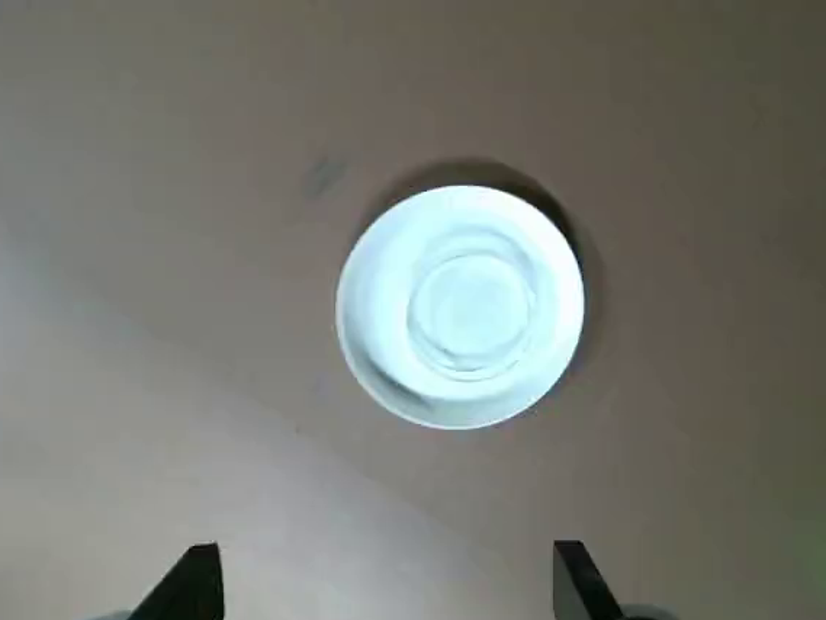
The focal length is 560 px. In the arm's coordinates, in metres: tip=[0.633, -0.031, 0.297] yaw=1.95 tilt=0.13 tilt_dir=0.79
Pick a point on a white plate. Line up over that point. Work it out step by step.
White plate: at (460, 298)
Where the gripper would land: (392, 335)
Offset right in the picture ≈ 0.053 m
Offset up in the picture ≈ 0.027 m
Picture right, in the arm's axes = (cos(yaw), sin(yaw)) = (cos(1.95), sin(1.95)) = (-0.370, 0.929)
Picture up, in the arm's axes = (-sin(yaw), cos(yaw)) = (-0.929, -0.370)
Move = offset right × picture right + offset up × picture up = 0.053 × (-0.370, 0.929) + 0.027 × (-0.929, -0.370) = (-0.045, 0.039) m
New position = tip + move = (0.633, -0.031) + (-0.045, 0.039) = (0.588, 0.008) m
Distance to move = √((-0.045)² + 0.039²) = 0.060 m
Lined up already (within 0.02 m)? 0.060 ≥ 0.02, so no
